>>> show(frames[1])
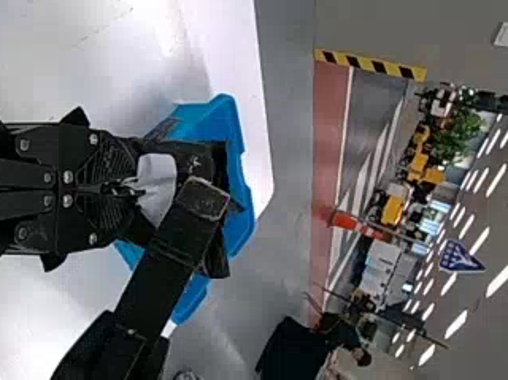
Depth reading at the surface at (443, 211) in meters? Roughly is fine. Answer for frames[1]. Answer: ~8.3 m
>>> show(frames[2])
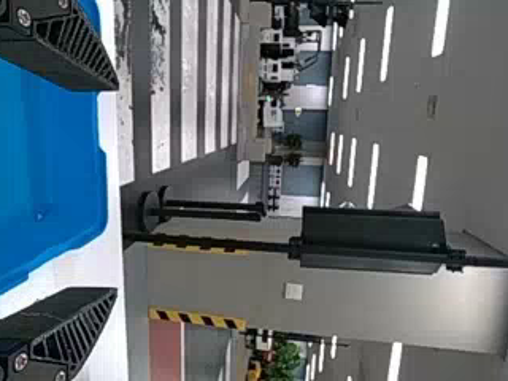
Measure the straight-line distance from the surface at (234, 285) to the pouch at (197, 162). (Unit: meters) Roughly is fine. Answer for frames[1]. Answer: ~2.7 m
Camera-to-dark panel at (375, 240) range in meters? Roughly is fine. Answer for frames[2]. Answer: ~1.8 m
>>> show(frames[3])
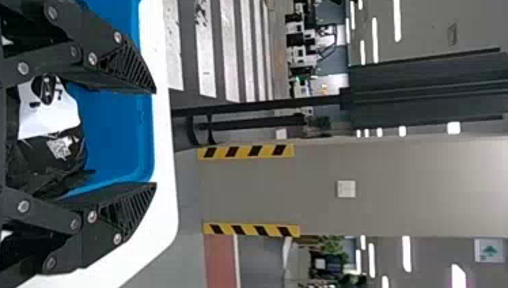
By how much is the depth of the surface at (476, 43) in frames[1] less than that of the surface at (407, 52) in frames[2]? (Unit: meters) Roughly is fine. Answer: 3.2 m
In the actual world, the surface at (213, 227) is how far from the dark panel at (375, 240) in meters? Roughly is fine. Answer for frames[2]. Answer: ~1.5 m
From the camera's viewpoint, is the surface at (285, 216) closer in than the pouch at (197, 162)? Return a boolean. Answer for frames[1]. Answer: false
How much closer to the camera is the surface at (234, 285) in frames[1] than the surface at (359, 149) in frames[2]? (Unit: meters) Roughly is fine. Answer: 4.8 m
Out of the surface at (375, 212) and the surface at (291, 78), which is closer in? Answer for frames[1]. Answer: the surface at (291, 78)
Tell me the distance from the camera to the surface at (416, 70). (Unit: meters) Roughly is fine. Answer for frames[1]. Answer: ~2.3 m
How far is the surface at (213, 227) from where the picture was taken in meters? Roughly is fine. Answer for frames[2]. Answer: ~2.9 m
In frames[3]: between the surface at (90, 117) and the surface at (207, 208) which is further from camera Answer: the surface at (207, 208)
